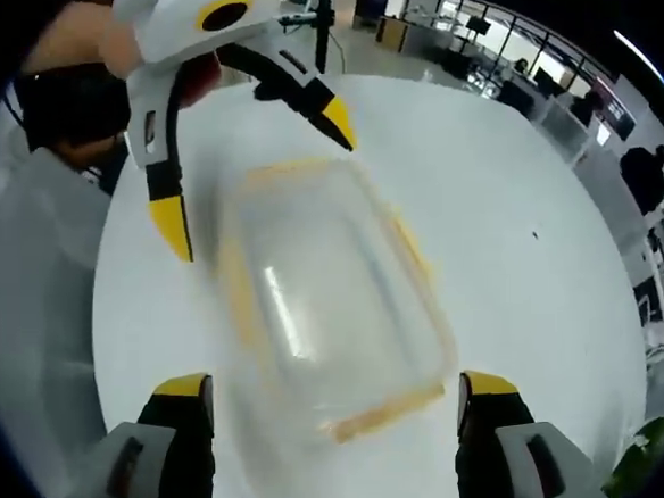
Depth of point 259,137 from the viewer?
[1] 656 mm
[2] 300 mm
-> [2]
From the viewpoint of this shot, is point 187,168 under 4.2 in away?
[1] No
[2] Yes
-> [1]
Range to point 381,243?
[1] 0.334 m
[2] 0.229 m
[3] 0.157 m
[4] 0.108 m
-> [2]
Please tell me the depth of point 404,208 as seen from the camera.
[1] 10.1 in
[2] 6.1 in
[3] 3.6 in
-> [1]
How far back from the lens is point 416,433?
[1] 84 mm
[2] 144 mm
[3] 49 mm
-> [2]
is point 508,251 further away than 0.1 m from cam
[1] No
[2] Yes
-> [2]
